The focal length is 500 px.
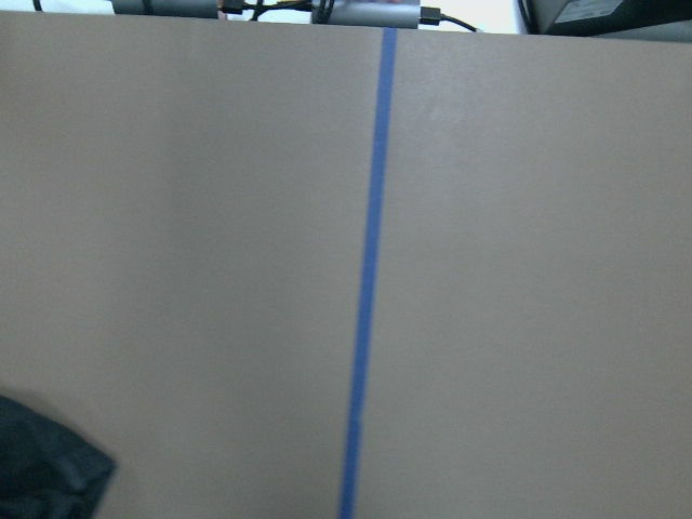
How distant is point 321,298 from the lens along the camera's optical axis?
34.6 centimetres

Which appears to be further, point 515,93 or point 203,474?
point 515,93

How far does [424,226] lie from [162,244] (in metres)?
0.18

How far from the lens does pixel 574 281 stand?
352 mm

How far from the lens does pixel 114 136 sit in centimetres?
35.0

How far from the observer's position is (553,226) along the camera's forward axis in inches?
13.95

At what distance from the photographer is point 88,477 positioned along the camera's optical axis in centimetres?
32.9

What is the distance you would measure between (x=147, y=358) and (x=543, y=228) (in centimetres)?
28.8

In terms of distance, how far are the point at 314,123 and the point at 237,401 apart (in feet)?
0.65

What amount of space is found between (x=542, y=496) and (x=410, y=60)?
1.048 feet

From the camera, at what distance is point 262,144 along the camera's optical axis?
1.146 ft

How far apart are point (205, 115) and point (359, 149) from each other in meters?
0.11

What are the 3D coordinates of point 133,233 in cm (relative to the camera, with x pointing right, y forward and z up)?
(-14.7, 34.4, 1.7)

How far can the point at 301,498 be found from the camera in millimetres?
333

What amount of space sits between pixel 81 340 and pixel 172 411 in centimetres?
7.9

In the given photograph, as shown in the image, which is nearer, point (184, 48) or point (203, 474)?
point (203, 474)

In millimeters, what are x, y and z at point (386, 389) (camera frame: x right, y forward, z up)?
(27, 345, -91)

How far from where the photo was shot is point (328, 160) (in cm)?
35.2

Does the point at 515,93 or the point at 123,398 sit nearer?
the point at 123,398

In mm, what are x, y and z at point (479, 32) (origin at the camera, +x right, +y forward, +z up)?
(96, 364, 164)

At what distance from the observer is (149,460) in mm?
333
